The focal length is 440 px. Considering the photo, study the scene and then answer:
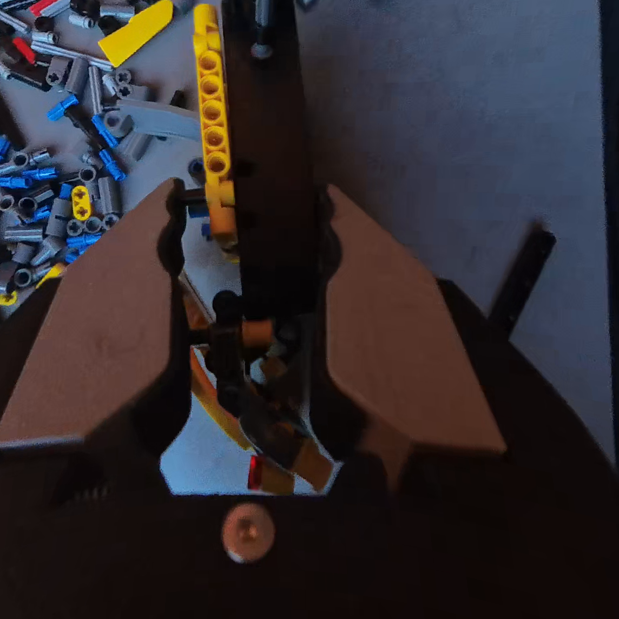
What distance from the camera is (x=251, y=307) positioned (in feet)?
0.388

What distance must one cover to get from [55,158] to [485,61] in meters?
0.206

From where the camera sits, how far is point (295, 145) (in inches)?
5.06

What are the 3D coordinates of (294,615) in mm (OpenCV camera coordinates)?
(-2, 30, 51)

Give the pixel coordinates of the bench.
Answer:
[436,102]

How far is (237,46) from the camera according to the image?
12.3cm

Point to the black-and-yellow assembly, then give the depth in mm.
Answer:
(264, 125), 127 mm

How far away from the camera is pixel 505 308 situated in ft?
0.655

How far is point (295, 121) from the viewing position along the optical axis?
129 mm

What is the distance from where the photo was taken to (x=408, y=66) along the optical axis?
195mm

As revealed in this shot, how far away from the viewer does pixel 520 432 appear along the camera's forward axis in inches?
2.89

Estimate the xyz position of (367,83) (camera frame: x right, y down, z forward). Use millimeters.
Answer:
(27, -108, 193)

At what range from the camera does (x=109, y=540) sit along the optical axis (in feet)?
0.172

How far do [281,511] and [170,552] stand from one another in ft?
0.043
